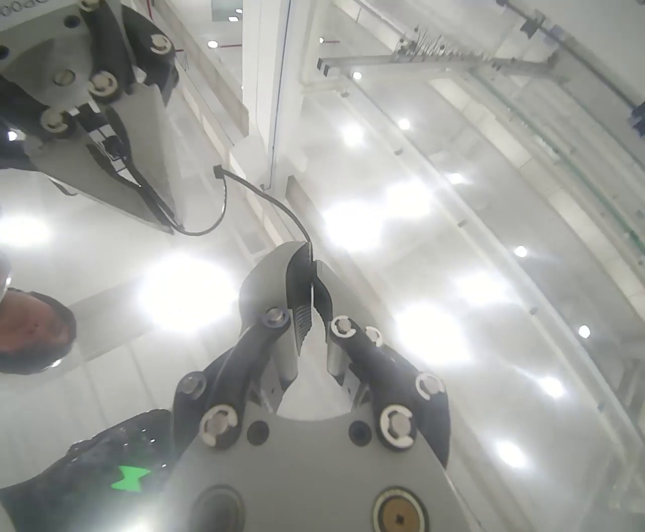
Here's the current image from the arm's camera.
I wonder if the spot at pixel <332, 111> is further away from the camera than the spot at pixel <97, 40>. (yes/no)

yes

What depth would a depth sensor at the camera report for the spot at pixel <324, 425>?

The spot at pixel <324, 425> has a depth from the camera of 2.4 inches.

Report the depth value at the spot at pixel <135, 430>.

Looking through the camera, the spot at pixel <135, 430> is about 13.6 inches away.

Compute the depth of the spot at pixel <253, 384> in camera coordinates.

In camera coordinates, the spot at pixel <253, 384> has a depth of 2.8 inches.

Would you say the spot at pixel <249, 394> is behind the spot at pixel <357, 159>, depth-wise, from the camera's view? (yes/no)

no

